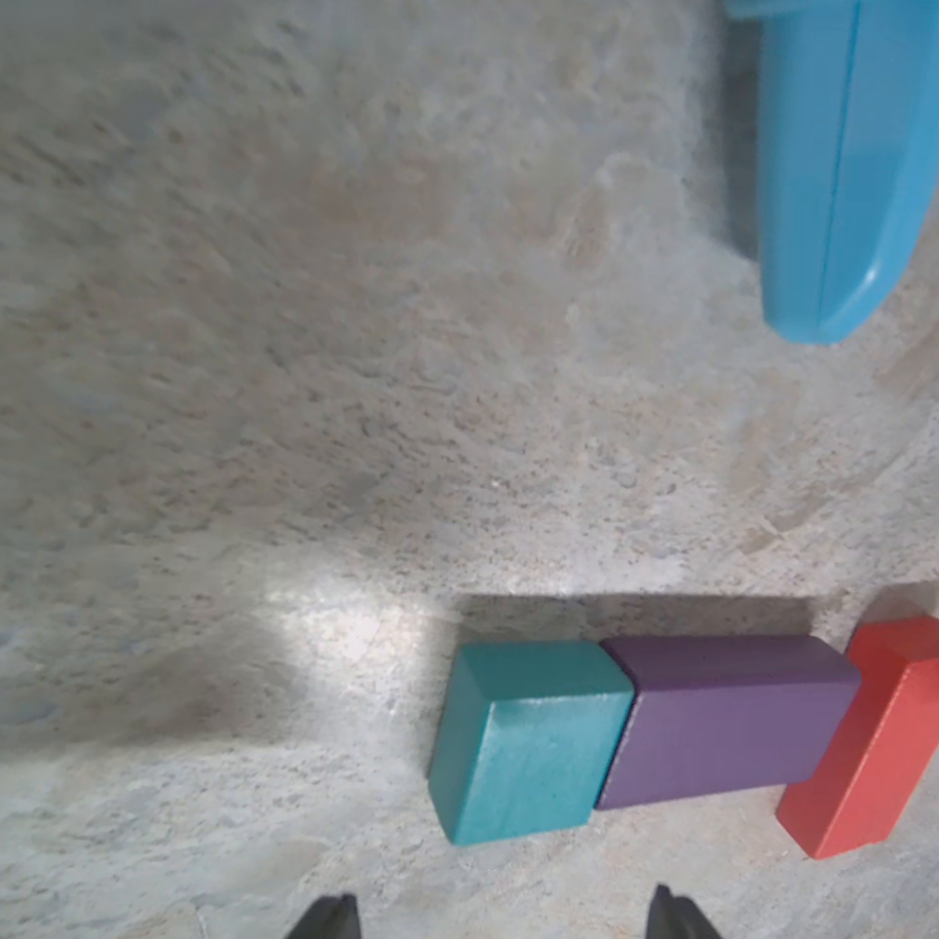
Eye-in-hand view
Depth-wise, along the approach, the purple block at 743,701 lies in front of the fingers by 3.6 cm.
The teal block at 536,709 lies ahead of the gripper tips, along the gripper axis, by 2.1 cm.
The gap between the jaw tips and the red block at 919,660 is about 10.6 cm.
